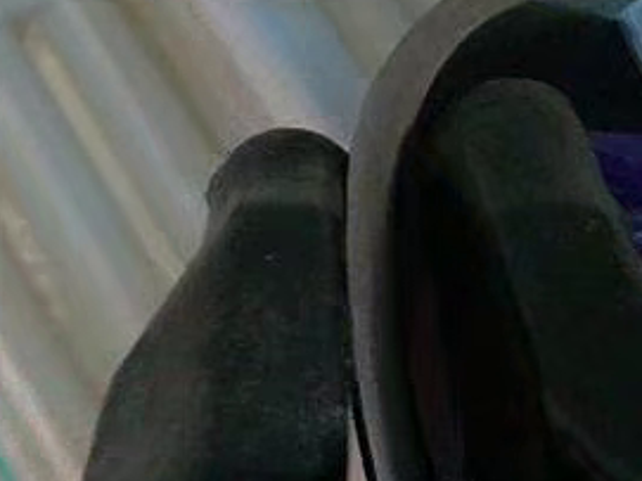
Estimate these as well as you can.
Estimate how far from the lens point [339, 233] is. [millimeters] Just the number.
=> 75
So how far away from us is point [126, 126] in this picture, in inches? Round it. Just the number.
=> 11
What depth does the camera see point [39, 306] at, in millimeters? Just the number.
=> 244
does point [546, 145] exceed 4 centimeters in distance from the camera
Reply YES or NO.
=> YES
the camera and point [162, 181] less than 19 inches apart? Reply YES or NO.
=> YES
